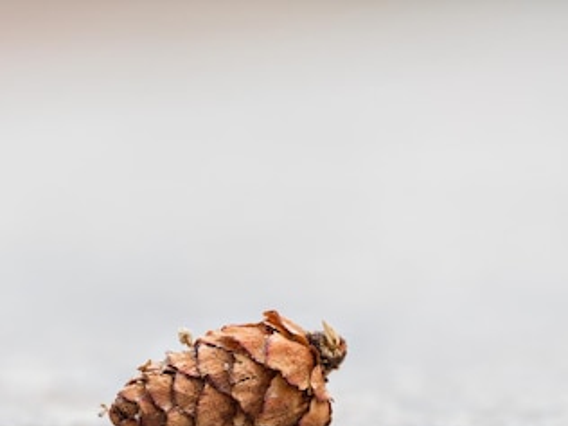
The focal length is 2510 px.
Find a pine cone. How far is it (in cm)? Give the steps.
Location: (234, 390)
Endpoints: (112, 417), (346, 355)
Apparent size = √((346 − 112)² + (417 − 355)²) = 242 px
True size ≈ 3.1 cm
Depth = focal length × true size / apparent size = 2510 × 3.1 / 242 = 32.2 cm
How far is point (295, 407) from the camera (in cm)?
32.5
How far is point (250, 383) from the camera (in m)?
0.322
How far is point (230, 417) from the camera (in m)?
0.324
